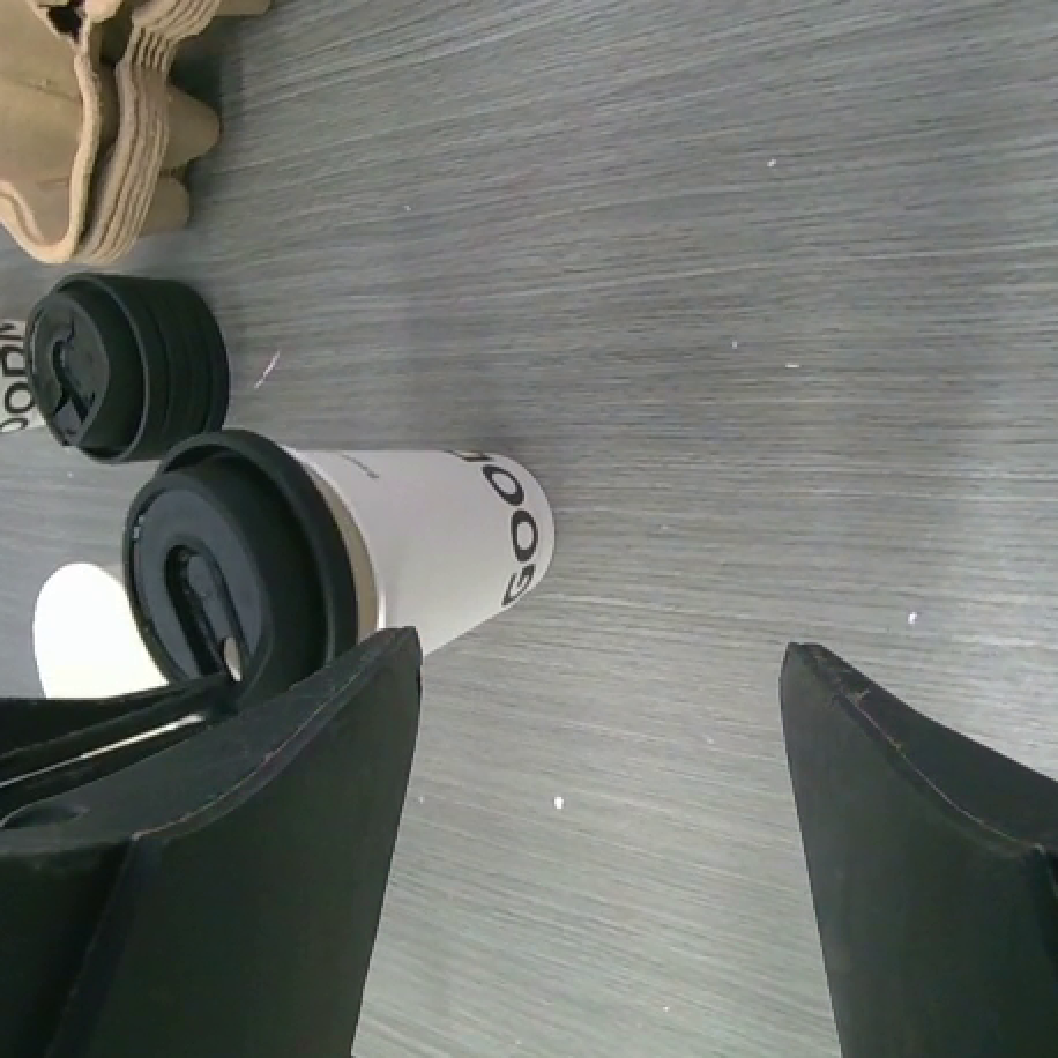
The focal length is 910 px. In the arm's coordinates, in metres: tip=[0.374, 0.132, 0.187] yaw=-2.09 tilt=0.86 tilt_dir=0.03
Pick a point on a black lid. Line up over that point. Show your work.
Black lid: pixel (236, 571)
Going straight down, the gripper lands at: (874, 532)
Offset right in the image ≈ -0.128 m
Offset up in the image ≈ -0.003 m
Image right, in the arm's axes = (cos(yaw), sin(yaw)) = (cos(-2.09), sin(-2.09)) = (-0.496, -0.868)
Image up, in the arm's axes = (-sin(yaw), cos(yaw)) = (0.868, -0.496)
Move = offset right × image right + offset up × image up = -0.128 × (-0.496, -0.868) + (-0.003) × (0.868, -0.496) = (0.061, 0.113) m
Target = tip + move = (0.374, 0.132) + (0.061, 0.113) = (0.435, 0.245) m
Length of the move = √(0.061² + 0.113²) = 0.128 m
Lined up before the move (within 0.02 m)? 0.128 ≥ 0.02, so no
